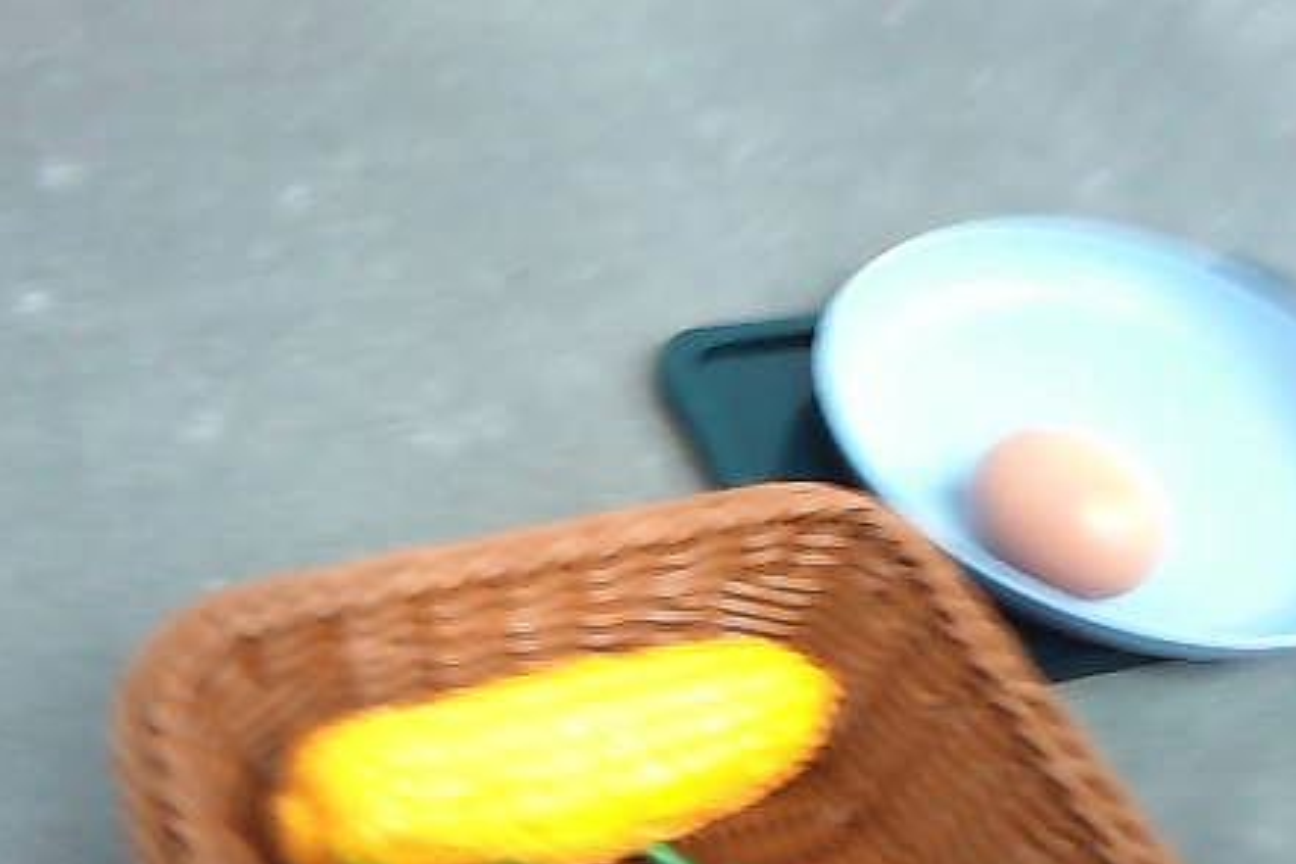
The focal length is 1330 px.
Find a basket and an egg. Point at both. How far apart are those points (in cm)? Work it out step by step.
Basket: at (962, 827), depth: about 31.6 cm
Egg: at (1065, 512), depth: about 40.8 cm
Difference across the image: about 9.7 cm
Depth difference = 40.8 - 31.6 = 9.2 cm
Total distance = sqrt(difference across the image^2 + depth difference^2) = sqrt(9.7^2 + 9.2^2) = 13.4 cm
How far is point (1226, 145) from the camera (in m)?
0.637
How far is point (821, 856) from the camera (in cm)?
33.7
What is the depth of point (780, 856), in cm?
33.5
